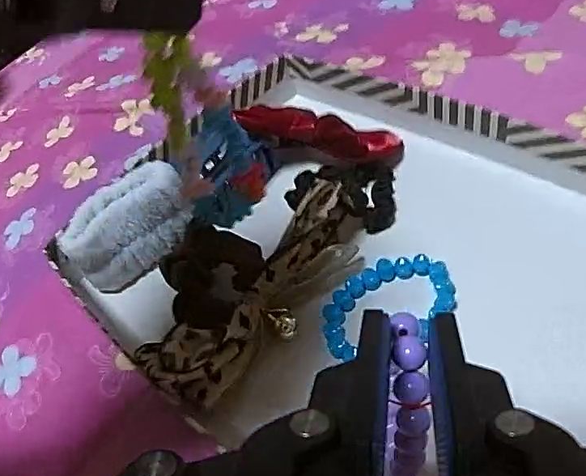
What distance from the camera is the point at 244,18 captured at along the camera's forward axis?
1.705 feet

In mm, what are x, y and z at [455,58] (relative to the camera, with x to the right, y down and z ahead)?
(131, -149, 375)

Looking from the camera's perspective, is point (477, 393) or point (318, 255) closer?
point (477, 393)

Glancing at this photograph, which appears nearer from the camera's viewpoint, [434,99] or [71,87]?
[434,99]

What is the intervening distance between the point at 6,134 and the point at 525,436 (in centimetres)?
56.9

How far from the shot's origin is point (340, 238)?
0.841ft

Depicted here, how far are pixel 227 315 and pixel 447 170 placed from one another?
0.513 feet

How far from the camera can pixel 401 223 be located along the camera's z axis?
27.0 centimetres

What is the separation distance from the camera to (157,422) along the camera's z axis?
229 mm

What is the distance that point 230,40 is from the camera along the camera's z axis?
0.49 meters

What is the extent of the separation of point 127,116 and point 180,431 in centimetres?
30.1

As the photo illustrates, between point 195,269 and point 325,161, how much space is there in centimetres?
11.7

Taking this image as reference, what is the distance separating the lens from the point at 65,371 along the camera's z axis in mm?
262

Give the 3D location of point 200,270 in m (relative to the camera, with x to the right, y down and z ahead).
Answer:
(-0.047, 0.017, 0.249)

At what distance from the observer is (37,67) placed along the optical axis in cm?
59.7

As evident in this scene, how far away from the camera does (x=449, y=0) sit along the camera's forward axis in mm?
453

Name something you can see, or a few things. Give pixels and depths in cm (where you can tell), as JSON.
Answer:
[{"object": "blue bead bracelet", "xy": [391, 297]}, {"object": "leopard scrunchie", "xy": [253, 325], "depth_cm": 23.1}, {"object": "purple bead bracelet", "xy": [409, 394]}, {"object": "grey fluffy band", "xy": [128, 228]}]

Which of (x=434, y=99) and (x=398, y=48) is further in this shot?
(x=398, y=48)
